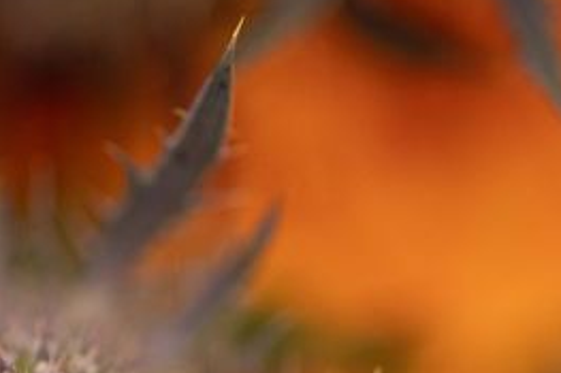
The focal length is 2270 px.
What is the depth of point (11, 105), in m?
0.183
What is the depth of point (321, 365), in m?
0.185
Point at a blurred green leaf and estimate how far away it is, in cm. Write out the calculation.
Location: (169, 175)
Edges: (101, 278), (235, 41)
Size in the image = √((235 - 101)² + (278 - 41)²) = 272 px
Actual size ≈ 1.7 cm
Depth = focal length × actual size / size in the image = 2270 × 1.7 / 272 = 14.2 cm
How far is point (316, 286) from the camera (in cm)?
18.5
